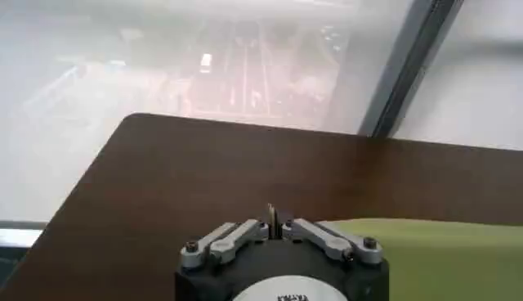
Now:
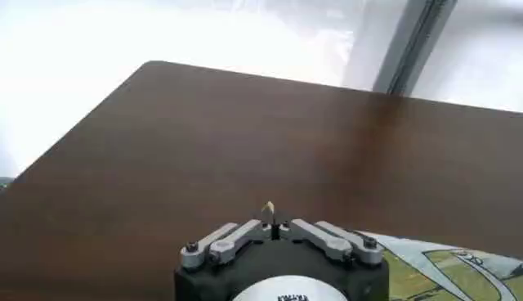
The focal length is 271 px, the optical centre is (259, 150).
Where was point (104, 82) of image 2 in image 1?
[81, 123]
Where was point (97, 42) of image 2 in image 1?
[71, 85]
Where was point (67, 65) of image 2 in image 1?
[38, 108]
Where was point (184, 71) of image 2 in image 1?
[169, 126]
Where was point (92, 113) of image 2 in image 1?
[69, 197]
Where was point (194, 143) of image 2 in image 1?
[187, 233]
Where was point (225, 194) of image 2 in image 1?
out of view
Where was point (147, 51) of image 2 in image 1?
[127, 92]
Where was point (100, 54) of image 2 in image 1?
[74, 96]
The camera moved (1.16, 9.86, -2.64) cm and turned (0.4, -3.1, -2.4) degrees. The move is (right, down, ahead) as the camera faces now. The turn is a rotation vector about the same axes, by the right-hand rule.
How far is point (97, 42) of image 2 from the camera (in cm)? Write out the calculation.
In image 1: (71, 85)
Lens distortion: small
Corrected for the turn = (71, 85) rotated by (-0.4, 3.1, 2.4) degrees = (95, 82)
Shift in y = 82 - 42 = 40 px
Pixels from centre = 82 - 150 = -68 px
Depth = (focal length * move down - pixels from centre * move ahead) / shift = (271 * 9.86 - (-68) * (-2.64)) / 40 = (2672.06 - 179.52) / 40 = 2492.54 / 40 = 62.3 cm
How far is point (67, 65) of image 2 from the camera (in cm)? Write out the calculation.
In image 1: (38, 108)
Lens distortion: small
Corrected for the turn = (38, 108) rotated by (-0.4, 3.1, 2.4) degrees = (63, 103)
Shift in y = 103 - 65 = 38 px
Pixels from centre = 103 - 150 = -47 px
Depth = (focal length * move down - pixels from centre * move ahead) / shift = (271 * 9.86 - (-47) * (-2.64)) / 38 = (2672.06 - 124.08) / 38 = 2547.98 / 38 = 67.1 cm
